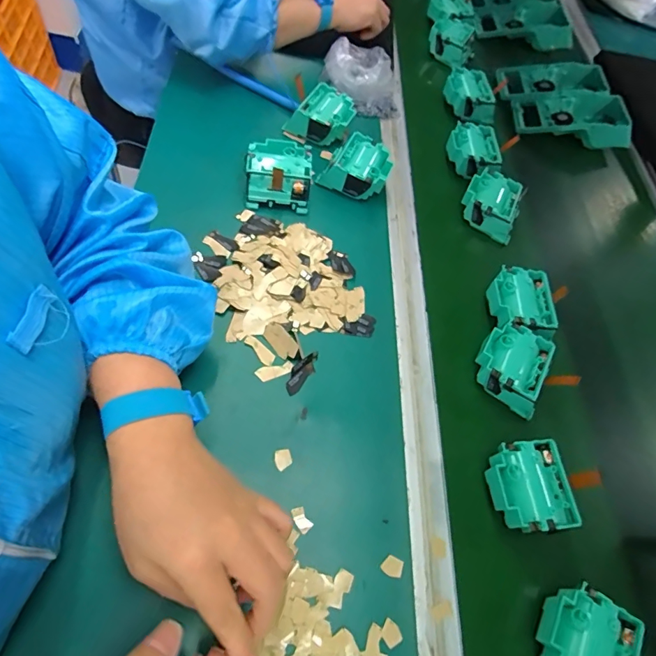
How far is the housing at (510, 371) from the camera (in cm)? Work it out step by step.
Endpoints: (528, 328), (497, 400)
Actual size ~ 8.1 cm
Size in the image = sqrt((528 - 497)**2 + (400 - 328)**2) = 78 px
Focal length ~ 440 px
Distance = focal length * actual size / size in the image = 440 * 8.1 / 78 = 45.7 cm
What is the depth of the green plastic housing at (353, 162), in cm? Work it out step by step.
Endpoints: (332, 155), (385, 182)
Actual size ~ 7.5 cm
Size in the image = sqrt((385 - 332)**2 + (182 - 155)**2) = 59 px
Distance = focal length * actual size / size in the image = 440 * 7.5 / 59 = 55.9 cm
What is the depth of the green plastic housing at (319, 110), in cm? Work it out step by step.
Endpoints: (341, 92), (303, 143)
Actual size ~ 8.4 cm
Size in the image = sqrt((341 - 303)**2 + (143 - 92)**2) = 64 px
Distance = focal length * actual size / size in the image = 440 * 8.4 / 64 = 57.8 cm
